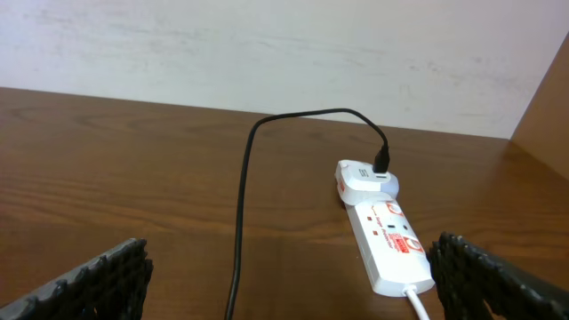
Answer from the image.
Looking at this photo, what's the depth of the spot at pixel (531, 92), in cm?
61.1
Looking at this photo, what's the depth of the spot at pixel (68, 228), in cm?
29.7
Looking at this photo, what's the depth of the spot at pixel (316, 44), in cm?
55.3
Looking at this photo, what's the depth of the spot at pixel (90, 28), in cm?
52.5
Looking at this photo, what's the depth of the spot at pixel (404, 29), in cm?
54.2
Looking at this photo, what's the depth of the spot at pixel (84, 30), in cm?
52.6
